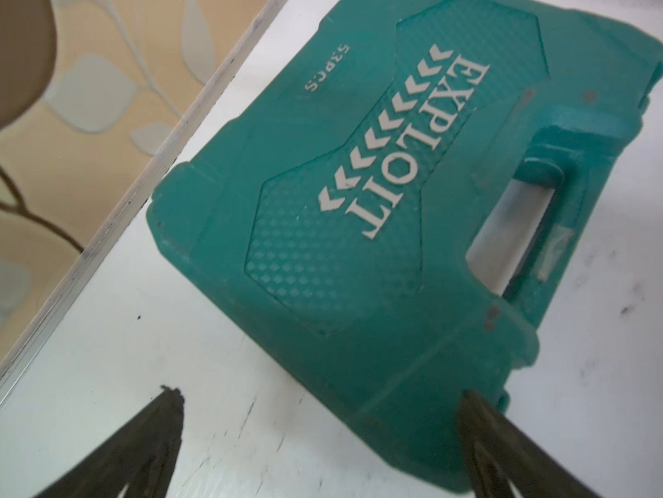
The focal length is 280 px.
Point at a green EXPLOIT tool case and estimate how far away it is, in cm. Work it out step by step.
Location: (320, 220)
Edge pixels: (249, 107), (562, 272)
Size in pixels = √((562 - 249)² + (272 - 107)²) = 354 px
Actual size ≈ 18.2 cm
Depth = focal length · actual size / size in pixels = 280 · 18.2 / 354 = 14.4 cm
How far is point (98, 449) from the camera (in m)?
0.067
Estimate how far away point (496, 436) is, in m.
0.074
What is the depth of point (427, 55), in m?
0.163
